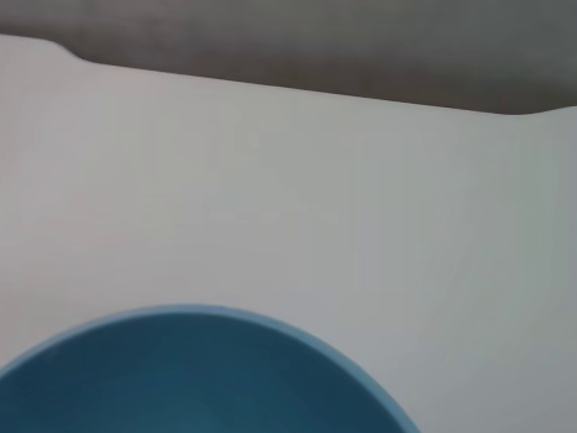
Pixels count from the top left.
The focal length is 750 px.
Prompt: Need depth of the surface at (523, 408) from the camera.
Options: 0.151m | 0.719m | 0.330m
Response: 0.330m

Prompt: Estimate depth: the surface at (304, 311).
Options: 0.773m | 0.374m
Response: 0.374m

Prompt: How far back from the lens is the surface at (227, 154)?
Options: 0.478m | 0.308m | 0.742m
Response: 0.478m

